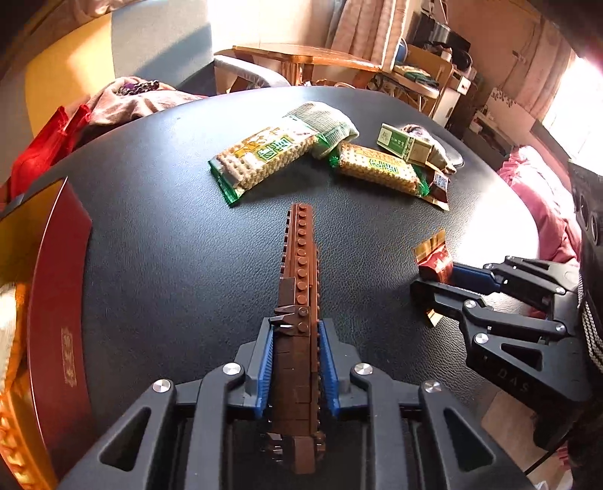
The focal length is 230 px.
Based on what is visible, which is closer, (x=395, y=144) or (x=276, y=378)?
(x=276, y=378)

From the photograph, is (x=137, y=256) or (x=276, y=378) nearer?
(x=276, y=378)

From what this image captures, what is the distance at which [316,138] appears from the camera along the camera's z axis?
7.69 inches

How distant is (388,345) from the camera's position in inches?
5.32

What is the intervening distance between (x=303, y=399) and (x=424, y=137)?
0.33 m

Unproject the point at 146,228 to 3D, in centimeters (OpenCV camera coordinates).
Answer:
(-12.1, -2.8, 15.6)

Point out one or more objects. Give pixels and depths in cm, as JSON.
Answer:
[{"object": "long brown brick strip", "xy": [297, 270], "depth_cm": 12.8}, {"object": "black table", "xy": [170, 241], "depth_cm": 15.4}, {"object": "red snack packet", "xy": [434, 258], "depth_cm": 13.6}]

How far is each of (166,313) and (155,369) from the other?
37 mm

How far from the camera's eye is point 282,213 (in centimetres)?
18.1

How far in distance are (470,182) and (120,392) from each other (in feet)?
1.59

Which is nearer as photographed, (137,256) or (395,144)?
(137,256)

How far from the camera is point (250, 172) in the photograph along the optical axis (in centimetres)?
17.8

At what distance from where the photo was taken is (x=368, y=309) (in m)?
0.15

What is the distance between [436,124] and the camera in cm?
42.3

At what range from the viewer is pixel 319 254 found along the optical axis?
0.540 ft

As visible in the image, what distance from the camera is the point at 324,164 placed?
225mm

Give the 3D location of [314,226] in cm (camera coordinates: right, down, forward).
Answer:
(1.4, -2.8, 17.8)

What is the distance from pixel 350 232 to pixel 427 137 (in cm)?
21.1
